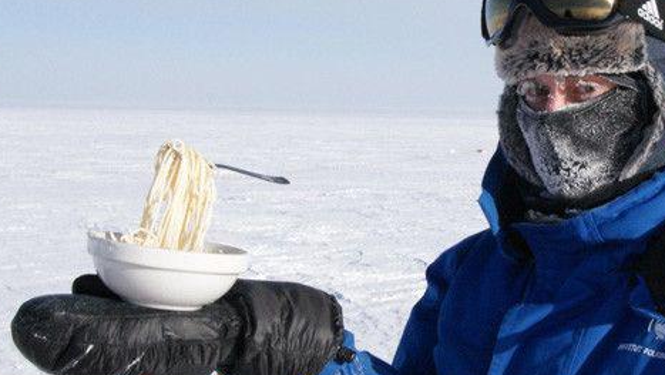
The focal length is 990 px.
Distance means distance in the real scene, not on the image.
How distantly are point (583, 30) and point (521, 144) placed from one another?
0.23m

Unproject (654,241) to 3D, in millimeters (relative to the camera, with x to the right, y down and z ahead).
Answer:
(450, 76, 1358)

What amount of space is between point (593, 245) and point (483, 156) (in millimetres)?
26417

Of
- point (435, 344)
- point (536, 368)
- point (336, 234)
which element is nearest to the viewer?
point (536, 368)

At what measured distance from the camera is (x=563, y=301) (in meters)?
1.43

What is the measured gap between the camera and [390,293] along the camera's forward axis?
826cm

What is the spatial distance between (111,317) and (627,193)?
0.76 metres

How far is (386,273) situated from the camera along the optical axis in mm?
9140

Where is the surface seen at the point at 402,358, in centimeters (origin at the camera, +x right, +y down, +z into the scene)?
(13, 31, 182)

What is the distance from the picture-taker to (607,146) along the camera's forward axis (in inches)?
59.7

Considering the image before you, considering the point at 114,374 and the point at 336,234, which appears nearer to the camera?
the point at 114,374

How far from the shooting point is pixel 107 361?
1.41 m

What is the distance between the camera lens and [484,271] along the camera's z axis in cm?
162

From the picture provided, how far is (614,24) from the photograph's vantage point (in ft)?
4.95

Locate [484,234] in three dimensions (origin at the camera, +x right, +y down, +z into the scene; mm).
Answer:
(267, 82, 1721)

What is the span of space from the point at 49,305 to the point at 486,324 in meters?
0.65

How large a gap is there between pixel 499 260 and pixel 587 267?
22 cm

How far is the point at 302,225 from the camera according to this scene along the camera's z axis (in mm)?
12130

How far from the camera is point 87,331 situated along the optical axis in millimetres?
1403

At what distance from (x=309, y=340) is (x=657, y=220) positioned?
0.55 m

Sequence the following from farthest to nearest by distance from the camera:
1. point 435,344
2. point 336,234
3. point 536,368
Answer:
point 336,234
point 435,344
point 536,368

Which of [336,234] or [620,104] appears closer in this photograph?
[620,104]

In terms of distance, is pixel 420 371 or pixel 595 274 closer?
pixel 595 274
